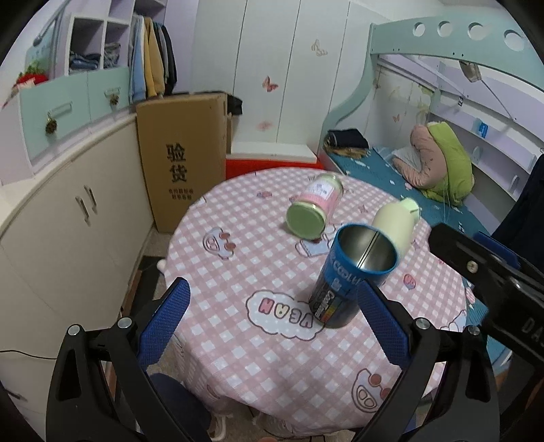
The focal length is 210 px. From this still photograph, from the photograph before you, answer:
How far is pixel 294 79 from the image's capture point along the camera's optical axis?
4.500 feet

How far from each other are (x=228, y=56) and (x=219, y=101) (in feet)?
2.46

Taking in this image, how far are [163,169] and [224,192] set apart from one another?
0.78 metres

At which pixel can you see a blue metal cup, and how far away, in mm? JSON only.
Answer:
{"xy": [343, 282], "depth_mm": 175}

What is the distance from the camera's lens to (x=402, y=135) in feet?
5.58

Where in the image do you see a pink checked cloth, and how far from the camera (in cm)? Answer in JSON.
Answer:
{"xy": [238, 258], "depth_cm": 29.7}

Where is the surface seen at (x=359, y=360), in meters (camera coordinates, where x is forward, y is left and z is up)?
(0.189, -0.101, -0.161)

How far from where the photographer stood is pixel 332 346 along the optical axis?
205 millimetres

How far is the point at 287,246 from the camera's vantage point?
0.33 meters

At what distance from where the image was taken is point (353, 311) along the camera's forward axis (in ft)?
0.65

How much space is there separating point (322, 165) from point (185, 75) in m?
1.27

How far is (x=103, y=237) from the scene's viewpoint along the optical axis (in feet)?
2.18

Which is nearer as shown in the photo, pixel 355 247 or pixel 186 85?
pixel 355 247

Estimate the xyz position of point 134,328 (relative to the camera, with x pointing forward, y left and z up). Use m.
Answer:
(0.061, 0.053, -0.042)

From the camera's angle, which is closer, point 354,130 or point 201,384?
point 201,384

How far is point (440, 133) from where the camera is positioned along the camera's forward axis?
1123mm

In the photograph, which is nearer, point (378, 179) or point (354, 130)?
point (378, 179)

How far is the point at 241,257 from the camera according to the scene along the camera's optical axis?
0.987ft

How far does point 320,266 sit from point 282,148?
4.699ft
